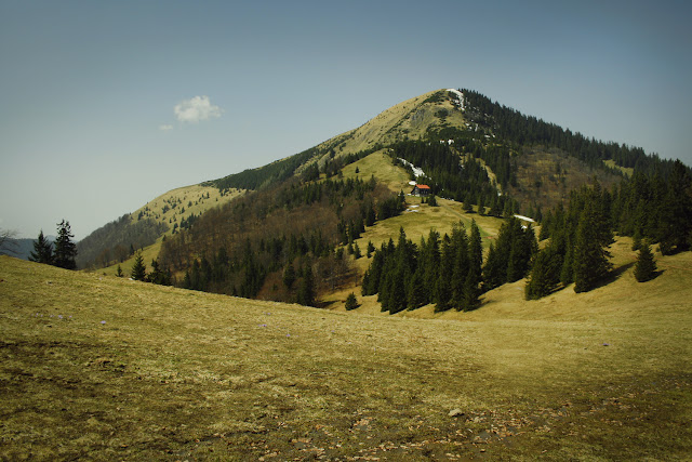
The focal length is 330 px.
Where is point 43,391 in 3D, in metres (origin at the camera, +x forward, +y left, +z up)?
(9.91, 9.09, -4.82)

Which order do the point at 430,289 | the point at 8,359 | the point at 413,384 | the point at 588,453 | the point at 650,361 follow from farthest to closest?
the point at 430,289, the point at 650,361, the point at 413,384, the point at 8,359, the point at 588,453

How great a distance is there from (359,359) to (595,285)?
44626 millimetres

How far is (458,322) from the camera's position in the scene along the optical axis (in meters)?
36.3

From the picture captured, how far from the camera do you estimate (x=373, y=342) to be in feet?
75.3

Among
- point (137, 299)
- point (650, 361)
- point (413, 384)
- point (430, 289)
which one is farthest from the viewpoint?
point (430, 289)

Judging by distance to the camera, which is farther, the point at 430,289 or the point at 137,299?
the point at 430,289

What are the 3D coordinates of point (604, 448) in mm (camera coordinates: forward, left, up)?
(9461, -7442, -6246)

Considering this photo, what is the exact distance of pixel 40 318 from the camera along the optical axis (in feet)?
54.8

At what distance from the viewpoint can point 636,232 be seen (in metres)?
61.8

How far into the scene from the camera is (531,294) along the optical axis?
169ft

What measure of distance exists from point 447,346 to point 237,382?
15.7 meters

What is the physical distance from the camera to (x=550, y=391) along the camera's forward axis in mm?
14648

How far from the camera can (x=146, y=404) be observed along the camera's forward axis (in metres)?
10.5

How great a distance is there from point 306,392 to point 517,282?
196 ft

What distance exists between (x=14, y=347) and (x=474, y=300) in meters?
56.5

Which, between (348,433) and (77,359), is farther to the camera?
(77,359)

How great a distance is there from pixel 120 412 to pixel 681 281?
53626 mm

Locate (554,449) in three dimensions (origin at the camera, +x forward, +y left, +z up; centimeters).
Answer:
(949, -600, -630)

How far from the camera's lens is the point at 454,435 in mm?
10461

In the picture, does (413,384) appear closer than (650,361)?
Yes

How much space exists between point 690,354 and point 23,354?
32.7 meters

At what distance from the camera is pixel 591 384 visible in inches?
603
